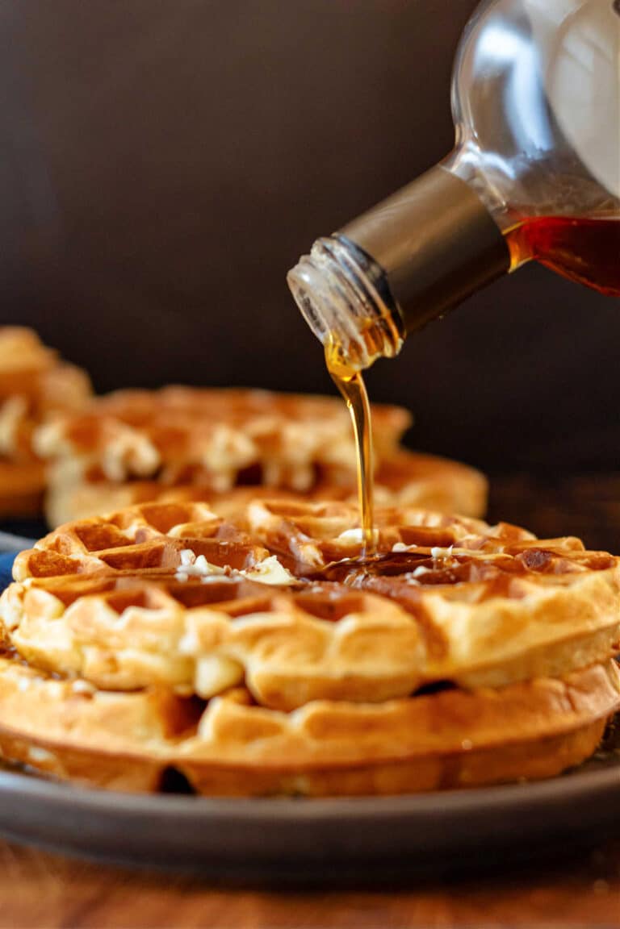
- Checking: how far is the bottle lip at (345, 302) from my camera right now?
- 403 millimeters.
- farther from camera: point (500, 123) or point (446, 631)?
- Point (500, 123).
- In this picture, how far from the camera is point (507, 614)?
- 353 millimeters.
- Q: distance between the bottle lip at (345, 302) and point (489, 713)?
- 103 millimeters.
